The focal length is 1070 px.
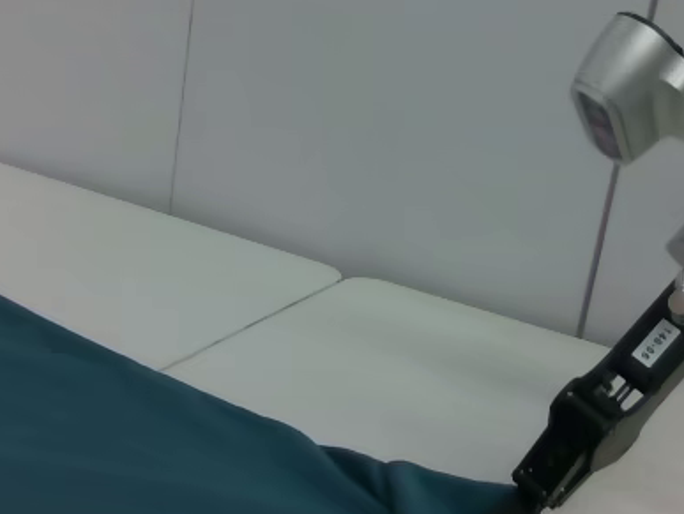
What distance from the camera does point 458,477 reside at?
563mm

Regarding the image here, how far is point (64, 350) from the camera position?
63.6 cm

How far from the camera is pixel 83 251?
32.29 inches

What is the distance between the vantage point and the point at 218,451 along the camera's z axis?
1.806ft

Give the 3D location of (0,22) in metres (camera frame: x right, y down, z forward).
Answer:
(-0.321, -0.222, 0.996)

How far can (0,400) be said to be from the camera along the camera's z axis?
1.857ft

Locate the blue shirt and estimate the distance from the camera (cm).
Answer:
(25, 476), 49.9 cm

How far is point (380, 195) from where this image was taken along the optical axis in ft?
2.898

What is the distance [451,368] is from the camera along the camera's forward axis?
726 mm

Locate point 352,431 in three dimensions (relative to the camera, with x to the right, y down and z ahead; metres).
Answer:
(0.006, 0.098, 0.608)

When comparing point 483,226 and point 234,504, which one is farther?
point 483,226

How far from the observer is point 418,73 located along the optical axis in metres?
0.850

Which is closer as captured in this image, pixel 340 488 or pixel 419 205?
pixel 340 488

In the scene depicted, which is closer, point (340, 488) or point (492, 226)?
point (340, 488)

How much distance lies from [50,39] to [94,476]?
0.582m

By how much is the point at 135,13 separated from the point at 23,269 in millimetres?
292

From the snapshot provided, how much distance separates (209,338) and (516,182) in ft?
0.925

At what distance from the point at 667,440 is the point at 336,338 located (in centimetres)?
21.7
